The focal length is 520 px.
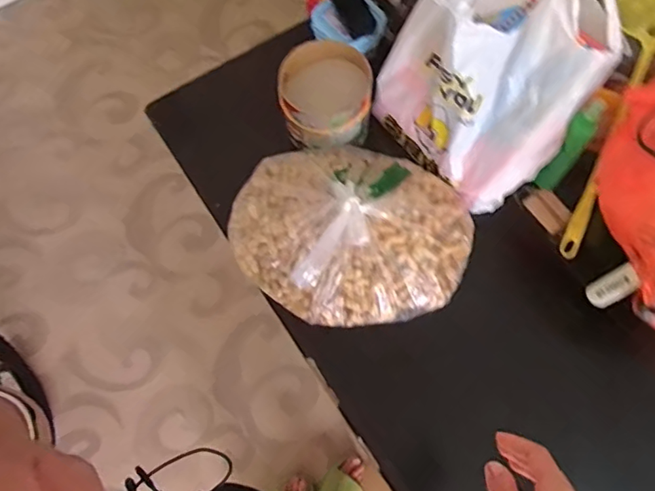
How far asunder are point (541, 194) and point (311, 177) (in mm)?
382

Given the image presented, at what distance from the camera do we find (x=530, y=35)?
675 mm

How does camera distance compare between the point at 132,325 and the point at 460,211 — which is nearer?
the point at 460,211

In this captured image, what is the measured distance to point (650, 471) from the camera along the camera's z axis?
80.3 centimetres

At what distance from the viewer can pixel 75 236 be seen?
5.195 ft

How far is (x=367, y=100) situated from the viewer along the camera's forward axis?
0.815 m

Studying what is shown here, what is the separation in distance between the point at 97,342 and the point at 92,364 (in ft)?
0.211

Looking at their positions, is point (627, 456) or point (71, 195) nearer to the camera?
point (627, 456)

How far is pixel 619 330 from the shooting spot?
0.846 m

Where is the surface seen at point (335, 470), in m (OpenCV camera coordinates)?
(0.020, 0.590, 1.355)

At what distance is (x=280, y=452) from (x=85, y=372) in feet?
1.951

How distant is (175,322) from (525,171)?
1105 millimetres

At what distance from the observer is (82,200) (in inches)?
63.14

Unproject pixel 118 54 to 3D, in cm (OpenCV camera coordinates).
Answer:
(-75.2, -69.0, 186.0)

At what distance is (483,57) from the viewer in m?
0.711

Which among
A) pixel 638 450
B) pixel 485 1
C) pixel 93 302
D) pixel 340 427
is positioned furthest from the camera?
pixel 93 302

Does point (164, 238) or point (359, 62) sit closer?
point (359, 62)

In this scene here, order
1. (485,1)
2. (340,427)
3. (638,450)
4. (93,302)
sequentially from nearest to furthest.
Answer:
(485,1), (638,450), (340,427), (93,302)

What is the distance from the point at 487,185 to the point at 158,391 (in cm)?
109.1

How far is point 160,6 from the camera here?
1.929m

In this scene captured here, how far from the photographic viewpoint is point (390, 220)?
77.9 cm

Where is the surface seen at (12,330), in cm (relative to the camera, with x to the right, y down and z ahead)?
(-89.2, 24.2, 146.1)

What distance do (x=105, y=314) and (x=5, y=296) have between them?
0.277m
